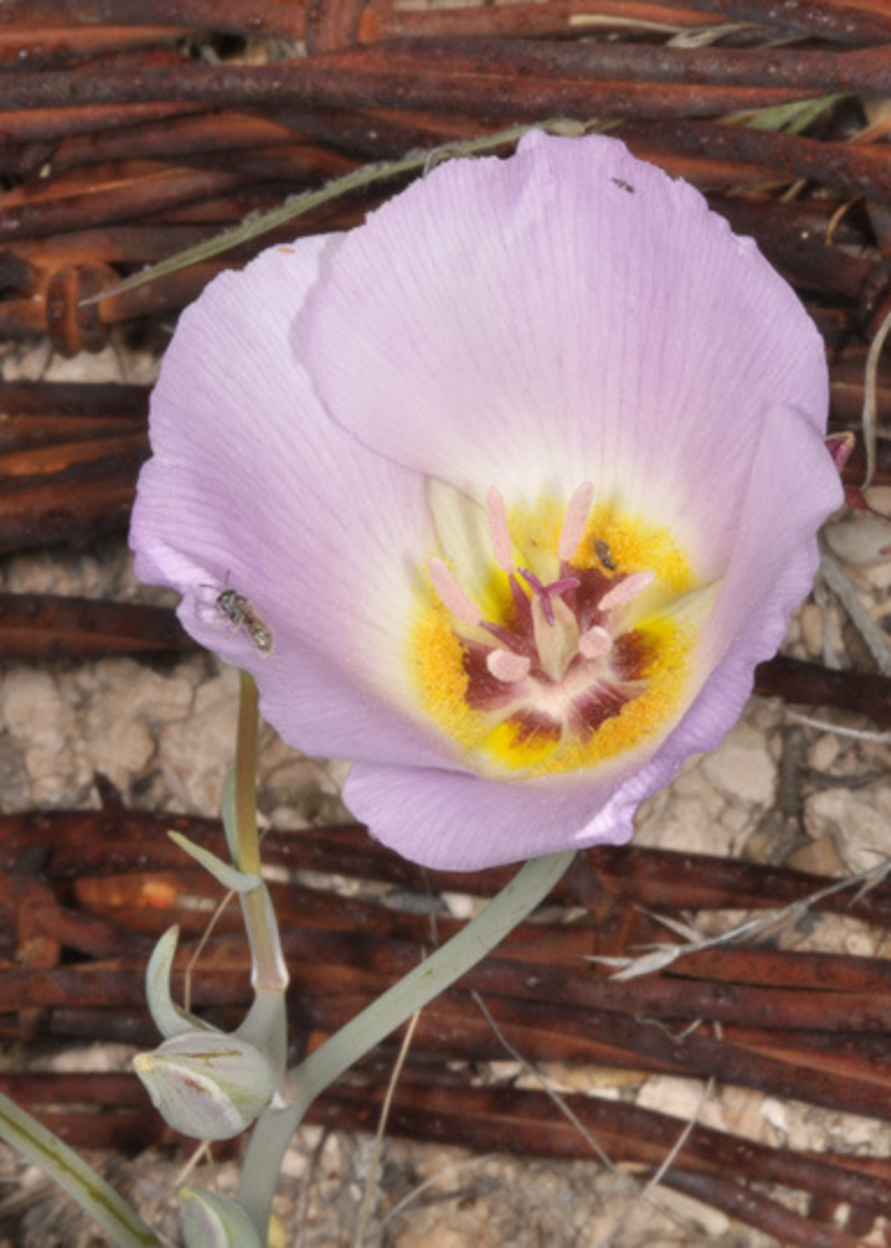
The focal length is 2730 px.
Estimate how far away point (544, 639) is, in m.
0.217
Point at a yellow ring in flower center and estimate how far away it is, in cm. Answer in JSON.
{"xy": [546, 643], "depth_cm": 21.7}
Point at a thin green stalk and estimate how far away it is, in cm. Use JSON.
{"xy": [328, 193], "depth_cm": 22.3}
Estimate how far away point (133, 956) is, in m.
0.223
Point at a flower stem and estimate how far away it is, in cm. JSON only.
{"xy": [384, 1024], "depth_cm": 19.2}
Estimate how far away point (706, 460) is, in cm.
20.7
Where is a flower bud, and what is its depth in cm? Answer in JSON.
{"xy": [207, 1084], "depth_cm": 18.5}
